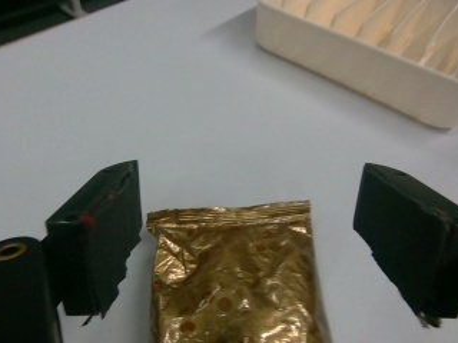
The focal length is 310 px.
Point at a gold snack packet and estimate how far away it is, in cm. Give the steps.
Pixel: (236, 295)
Edge pixels: (154, 278), (315, 271)
Span in pixels = sqrt((315 - 154)**2 + (278 - 271)**2) = 161 px
Real span ~ 8.2 cm
Depth = focal length * real span / span in pixels = 310 * 8.2 / 161 = 15.8 cm
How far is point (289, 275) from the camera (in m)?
0.15
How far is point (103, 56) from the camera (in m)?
0.31
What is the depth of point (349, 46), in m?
0.27
